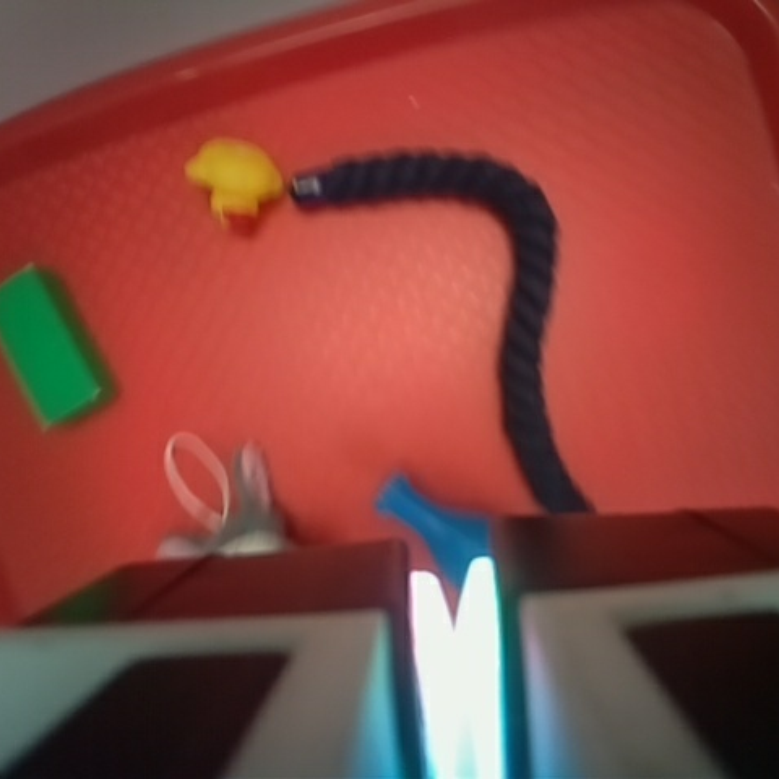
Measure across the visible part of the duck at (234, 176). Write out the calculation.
True span ~ 2.6 cm
Endpoints: (210, 194), (265, 154)
Span in the image = sqrt((265 - 210)**2 + (194 - 154)**2) = 68 px
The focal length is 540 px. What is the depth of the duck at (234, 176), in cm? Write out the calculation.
Distance from the camera = focal length * true span / span in the image = 540 * 2.6 / 68 = 20.6 cm
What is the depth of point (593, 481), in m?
0.23
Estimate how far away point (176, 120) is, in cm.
20.8
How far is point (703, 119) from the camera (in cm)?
21.5
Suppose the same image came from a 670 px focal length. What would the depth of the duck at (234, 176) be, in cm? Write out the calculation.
Distance from the camera = focal length * true span / span in the image = 670 * 2.6 / 68 = 25.6 cm
